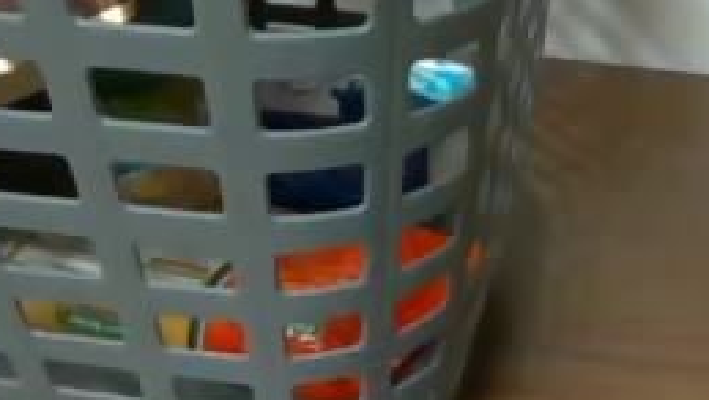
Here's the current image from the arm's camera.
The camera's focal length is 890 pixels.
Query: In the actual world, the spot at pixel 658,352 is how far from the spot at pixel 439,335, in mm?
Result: 142 millimeters
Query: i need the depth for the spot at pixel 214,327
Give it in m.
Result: 0.250 meters
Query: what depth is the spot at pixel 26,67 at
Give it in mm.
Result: 217 millimeters
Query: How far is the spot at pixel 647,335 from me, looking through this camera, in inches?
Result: 14.5 inches
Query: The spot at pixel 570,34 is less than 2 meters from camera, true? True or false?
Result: true
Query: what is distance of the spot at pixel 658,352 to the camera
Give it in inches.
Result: 14.1 inches
